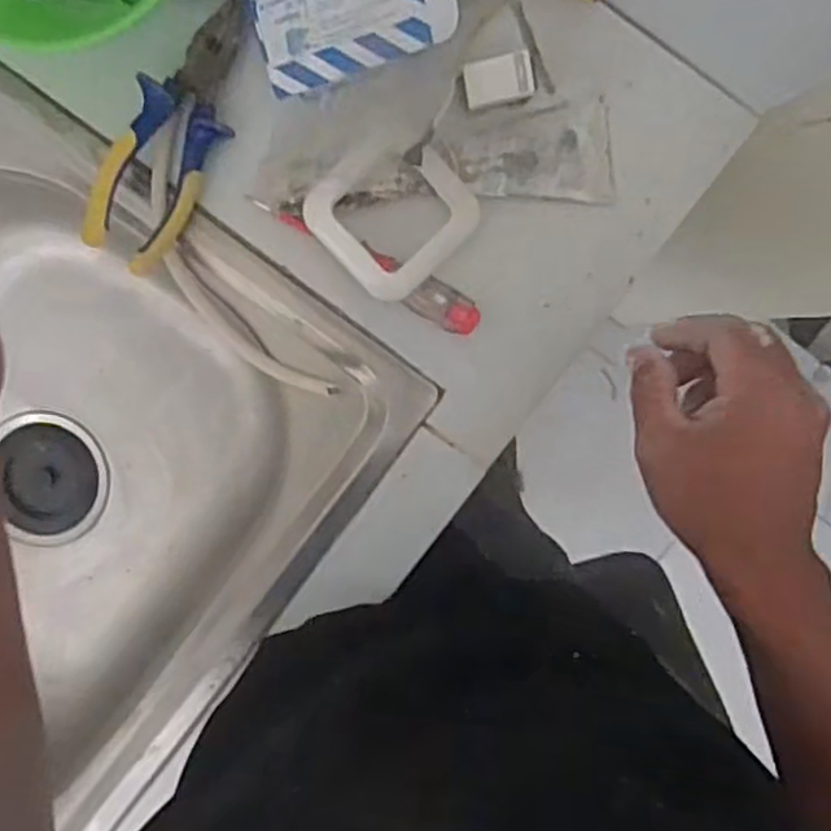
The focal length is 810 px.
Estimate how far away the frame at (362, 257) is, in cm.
46.1
